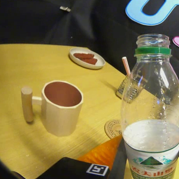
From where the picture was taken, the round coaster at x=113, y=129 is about 299 mm away.
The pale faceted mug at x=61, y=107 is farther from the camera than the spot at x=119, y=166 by 120 mm.
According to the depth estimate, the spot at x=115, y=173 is 72 mm from the camera.
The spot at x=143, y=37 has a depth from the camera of 86 mm.
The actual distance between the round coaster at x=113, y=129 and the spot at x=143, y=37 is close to 266 mm.
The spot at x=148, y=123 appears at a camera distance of 84 mm.
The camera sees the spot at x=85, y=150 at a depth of 231 mm.
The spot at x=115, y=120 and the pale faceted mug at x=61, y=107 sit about 185 mm from each other.
